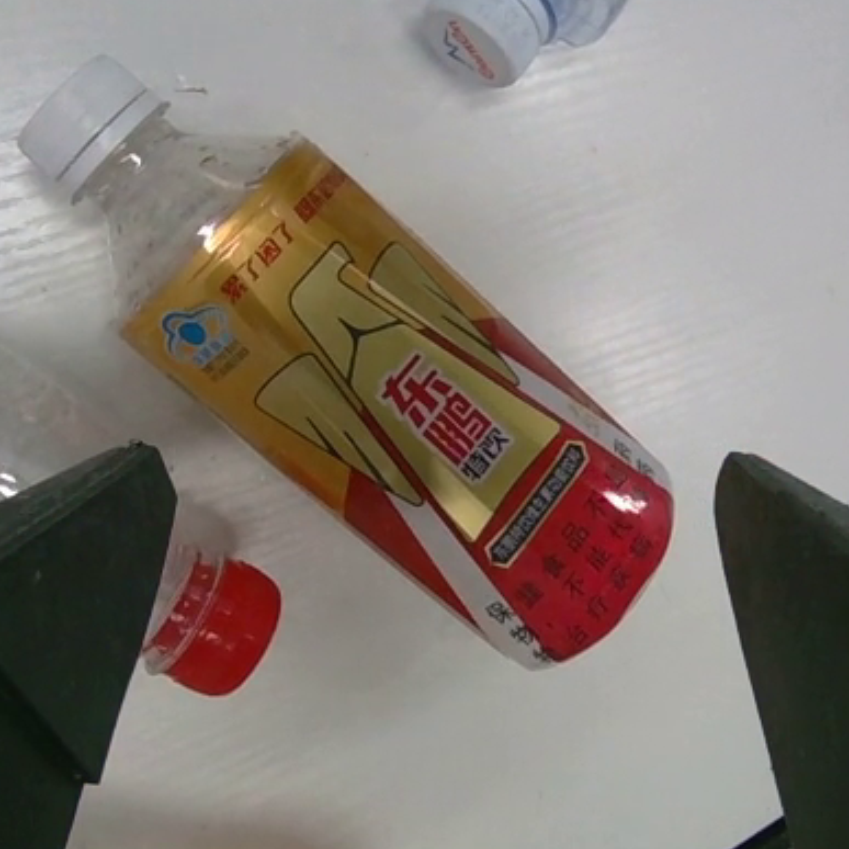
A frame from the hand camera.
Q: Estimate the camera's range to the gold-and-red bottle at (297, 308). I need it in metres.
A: 0.206 metres
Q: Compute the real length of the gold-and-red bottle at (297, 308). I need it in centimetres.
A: 18.0 centimetres
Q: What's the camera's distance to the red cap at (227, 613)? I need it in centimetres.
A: 22.6 centimetres
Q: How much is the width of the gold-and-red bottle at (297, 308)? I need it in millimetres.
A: 61 millimetres
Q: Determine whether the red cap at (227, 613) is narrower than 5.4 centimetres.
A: yes
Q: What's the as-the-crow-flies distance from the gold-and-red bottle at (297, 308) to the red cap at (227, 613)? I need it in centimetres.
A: 7.7 centimetres
